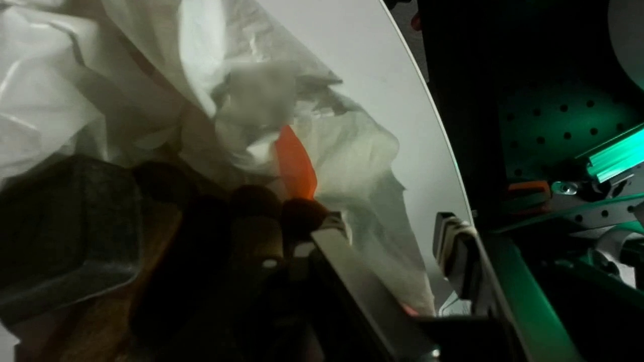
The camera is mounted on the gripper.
i need the depth for pixel column 325, row 45
205 millimeters.
I want to know how far pixel column 519, row 339 is from the camera.
77 millimeters.
How far is pixel column 381, row 85 from where the picture was taken?
208 millimeters.
the depth at pixel column 423, row 169?
211 millimeters.
